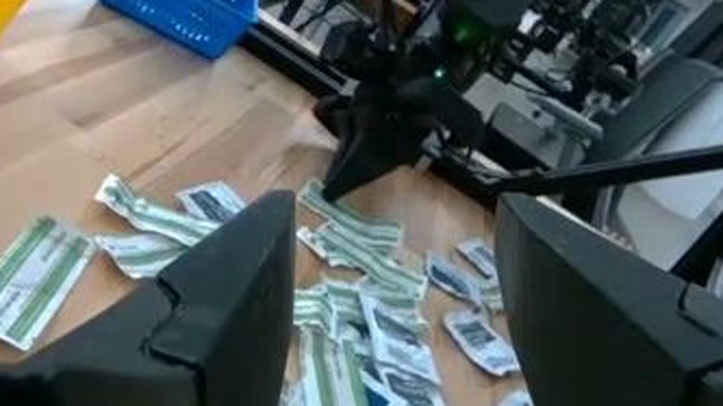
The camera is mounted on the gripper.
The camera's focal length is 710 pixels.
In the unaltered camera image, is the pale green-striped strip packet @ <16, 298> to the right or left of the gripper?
Left
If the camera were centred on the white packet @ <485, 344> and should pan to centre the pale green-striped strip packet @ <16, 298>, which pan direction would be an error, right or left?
Right
